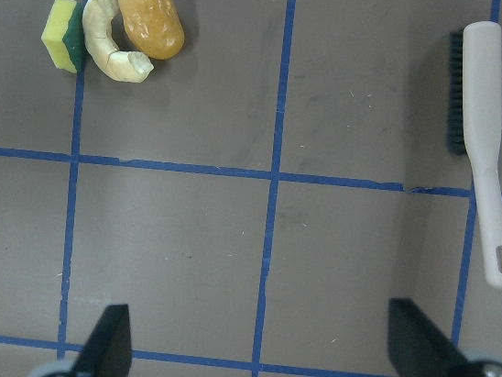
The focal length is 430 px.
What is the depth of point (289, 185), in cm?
51.0
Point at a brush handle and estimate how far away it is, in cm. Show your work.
Location: (482, 37)
Edge pixels: (479, 22), (492, 284)
Size in pixels = √((492 - 479)² + (284 - 22)²) = 262 px
Actual size ≈ 26.9 cm
Distance = focal length · actual size / size in pixels = 430 · 26.9 / 262 = 44.1 cm
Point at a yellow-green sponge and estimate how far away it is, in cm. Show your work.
Location: (62, 37)
Edge pixels: (41, 35), (82, 35)
Size in pixels = 82 - 41 = 41 px
Actual size ≈ 4.6 cm
Distance = focal length · actual size / size in pixels = 430 · 4.6 / 41 = 48.2 cm
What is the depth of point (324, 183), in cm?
50.8
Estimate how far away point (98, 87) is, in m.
0.514
